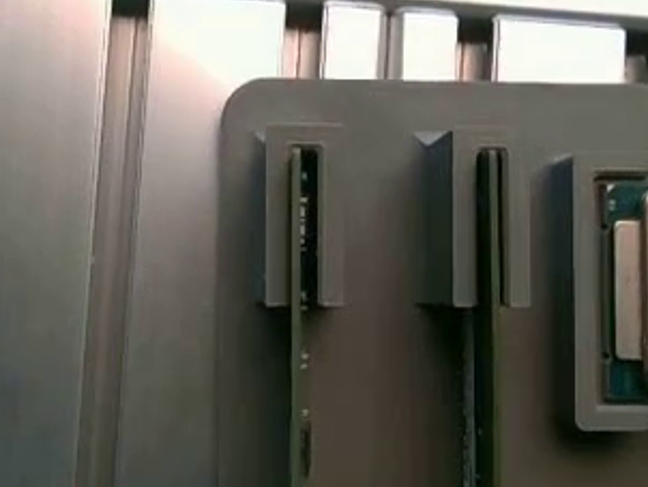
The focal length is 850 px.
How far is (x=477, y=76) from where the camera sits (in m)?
0.202

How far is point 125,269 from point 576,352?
0.324ft

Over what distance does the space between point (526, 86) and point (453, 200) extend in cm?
4.3

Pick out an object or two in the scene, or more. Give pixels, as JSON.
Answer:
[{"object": "ram", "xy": [303, 365]}]

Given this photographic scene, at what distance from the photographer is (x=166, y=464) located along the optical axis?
0.184m

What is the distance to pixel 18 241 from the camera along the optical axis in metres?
0.185

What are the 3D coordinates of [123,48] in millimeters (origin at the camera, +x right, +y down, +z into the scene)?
(-46, -45, 192)

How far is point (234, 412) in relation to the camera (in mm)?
184

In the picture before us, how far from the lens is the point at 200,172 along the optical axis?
18.9 centimetres

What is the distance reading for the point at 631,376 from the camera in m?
0.180

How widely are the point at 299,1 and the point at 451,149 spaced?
56 millimetres

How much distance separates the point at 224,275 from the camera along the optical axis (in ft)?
0.611

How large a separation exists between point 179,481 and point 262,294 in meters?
0.050

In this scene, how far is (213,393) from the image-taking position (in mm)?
186

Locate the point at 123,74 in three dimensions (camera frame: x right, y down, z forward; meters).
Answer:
(-0.046, -0.039, 0.192)
